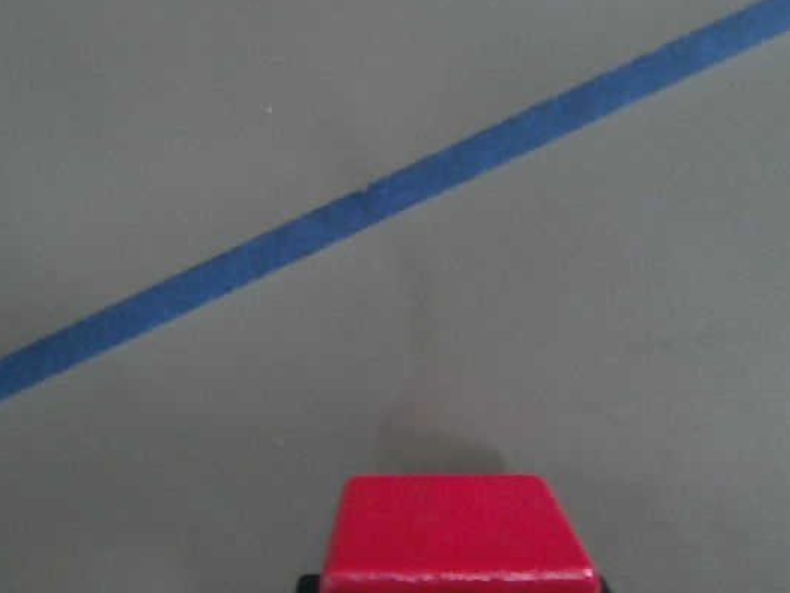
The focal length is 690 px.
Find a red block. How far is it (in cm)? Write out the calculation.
Pixel: (414, 533)
Endpoints: (333, 533), (574, 533)
Span in the image = 574 - 333 = 241 px
Real span: about 4.6 cm
Distance = focal length * real span / span in the image = 690 * 4.6 / 241 = 13.2 cm
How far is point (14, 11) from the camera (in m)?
0.183
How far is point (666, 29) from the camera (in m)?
0.183
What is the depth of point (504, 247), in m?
0.183
